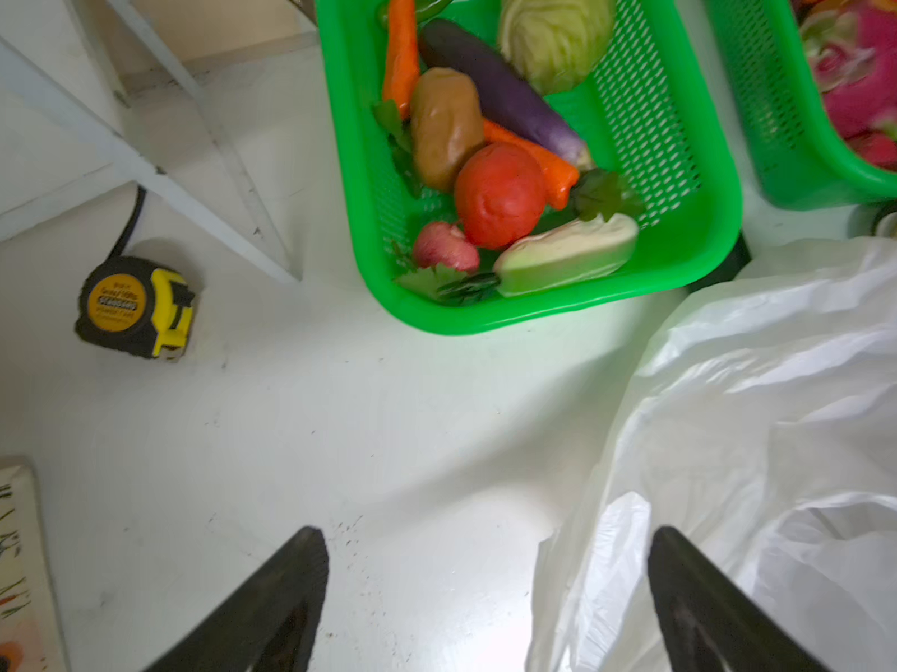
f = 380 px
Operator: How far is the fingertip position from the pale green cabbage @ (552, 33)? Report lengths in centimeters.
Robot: 34.8
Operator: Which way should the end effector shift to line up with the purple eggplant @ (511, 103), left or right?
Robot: right
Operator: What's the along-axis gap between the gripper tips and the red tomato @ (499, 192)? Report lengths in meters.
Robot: 0.231
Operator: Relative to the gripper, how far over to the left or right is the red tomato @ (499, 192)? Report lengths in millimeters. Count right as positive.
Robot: 11
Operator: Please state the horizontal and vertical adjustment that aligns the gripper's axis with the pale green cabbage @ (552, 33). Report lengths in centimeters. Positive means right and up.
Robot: (5.4, 15.5)
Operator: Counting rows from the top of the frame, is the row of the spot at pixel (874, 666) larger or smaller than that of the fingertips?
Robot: larger
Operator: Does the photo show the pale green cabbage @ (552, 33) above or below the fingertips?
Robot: above
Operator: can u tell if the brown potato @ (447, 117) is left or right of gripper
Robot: left
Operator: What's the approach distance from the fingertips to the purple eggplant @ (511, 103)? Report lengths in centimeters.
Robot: 31.3
